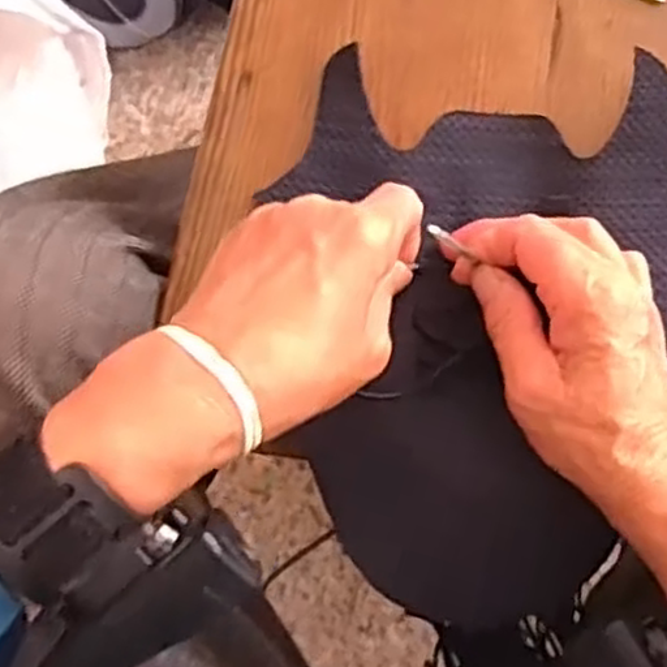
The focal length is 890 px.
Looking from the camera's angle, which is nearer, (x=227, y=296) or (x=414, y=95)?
(x=227, y=296)

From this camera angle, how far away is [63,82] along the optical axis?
2.487 ft

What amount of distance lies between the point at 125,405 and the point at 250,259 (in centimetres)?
6.6

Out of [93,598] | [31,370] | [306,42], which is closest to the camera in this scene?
[93,598]

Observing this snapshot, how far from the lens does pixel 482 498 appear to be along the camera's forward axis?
1.321ft

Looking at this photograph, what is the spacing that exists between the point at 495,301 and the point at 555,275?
0.04 metres

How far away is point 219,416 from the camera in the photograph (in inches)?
12.04

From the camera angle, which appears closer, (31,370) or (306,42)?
(31,370)

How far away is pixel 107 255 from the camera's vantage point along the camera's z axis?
42.1 centimetres

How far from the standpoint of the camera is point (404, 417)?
39.1cm

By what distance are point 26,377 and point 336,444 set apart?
0.13 m

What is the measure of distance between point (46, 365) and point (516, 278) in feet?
0.63

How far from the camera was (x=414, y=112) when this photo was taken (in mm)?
415

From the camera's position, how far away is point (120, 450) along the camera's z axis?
297 millimetres

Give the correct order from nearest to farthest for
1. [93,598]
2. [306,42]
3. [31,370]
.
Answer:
[93,598], [31,370], [306,42]

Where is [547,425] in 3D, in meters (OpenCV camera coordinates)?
(0.080, 0.034, 0.328)

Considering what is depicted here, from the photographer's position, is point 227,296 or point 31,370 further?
point 31,370

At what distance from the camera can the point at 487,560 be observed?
0.41 metres

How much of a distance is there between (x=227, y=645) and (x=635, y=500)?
212mm

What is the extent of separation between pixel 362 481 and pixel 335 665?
1.518ft

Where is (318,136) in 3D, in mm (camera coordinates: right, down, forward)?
(-6, -93, 418)

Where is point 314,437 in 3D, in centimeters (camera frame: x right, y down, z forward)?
(-0.6, 4.3, 39.5)

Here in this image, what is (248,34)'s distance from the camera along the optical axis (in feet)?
1.42
